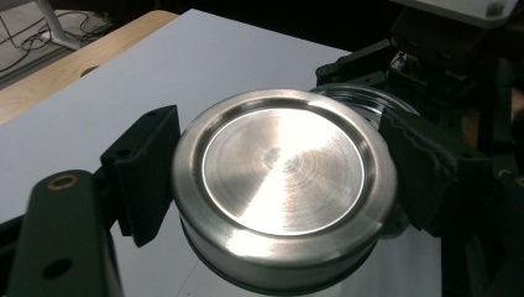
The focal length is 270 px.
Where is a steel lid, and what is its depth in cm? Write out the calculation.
Location: (284, 176)
Endpoints: (174, 191), (394, 191)
Apparent span = 394 − 174 = 220 px
Actual span ≈ 6.7 cm
Depth = focal length × actual span ÷ apparent span = 270 × 6.7 ÷ 220 = 8.2 cm
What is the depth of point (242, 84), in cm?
40.2
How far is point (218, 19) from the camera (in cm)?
53.7
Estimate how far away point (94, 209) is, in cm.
6.1
